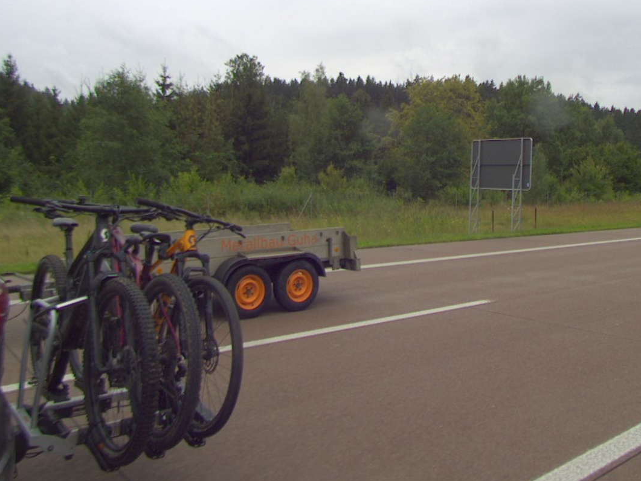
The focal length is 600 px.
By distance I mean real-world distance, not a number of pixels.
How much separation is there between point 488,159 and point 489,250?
36.2 feet

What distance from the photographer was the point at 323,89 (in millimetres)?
55434

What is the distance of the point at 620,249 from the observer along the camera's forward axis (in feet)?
48.5

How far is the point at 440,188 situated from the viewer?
47.6 metres

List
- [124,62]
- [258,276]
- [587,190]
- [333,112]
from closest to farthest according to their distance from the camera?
[258,276]
[124,62]
[333,112]
[587,190]

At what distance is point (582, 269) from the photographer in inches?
435

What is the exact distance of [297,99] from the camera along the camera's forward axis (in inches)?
2274

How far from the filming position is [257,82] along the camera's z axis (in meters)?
59.5

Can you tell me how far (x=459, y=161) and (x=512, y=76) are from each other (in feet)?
74.0

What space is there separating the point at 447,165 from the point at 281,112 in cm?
2247

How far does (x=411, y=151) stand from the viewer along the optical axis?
46896mm

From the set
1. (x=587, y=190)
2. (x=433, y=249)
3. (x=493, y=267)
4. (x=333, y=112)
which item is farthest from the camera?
(x=587, y=190)

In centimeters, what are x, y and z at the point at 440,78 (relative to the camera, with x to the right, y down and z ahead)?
(1111, -1441, 5408)

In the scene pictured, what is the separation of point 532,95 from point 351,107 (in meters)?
24.1

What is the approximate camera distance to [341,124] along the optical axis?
150ft

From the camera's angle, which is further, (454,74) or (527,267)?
(454,74)

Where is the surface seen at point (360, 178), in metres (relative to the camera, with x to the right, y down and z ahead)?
(2.67, -3.92, 39.24)

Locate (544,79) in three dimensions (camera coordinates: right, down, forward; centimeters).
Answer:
(2421, -1675, 6220)

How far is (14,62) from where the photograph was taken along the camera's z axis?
212 ft

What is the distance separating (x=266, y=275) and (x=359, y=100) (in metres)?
39.9

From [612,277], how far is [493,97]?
179ft

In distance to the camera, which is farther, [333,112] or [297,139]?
[297,139]

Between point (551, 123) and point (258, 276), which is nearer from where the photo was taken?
point (258, 276)
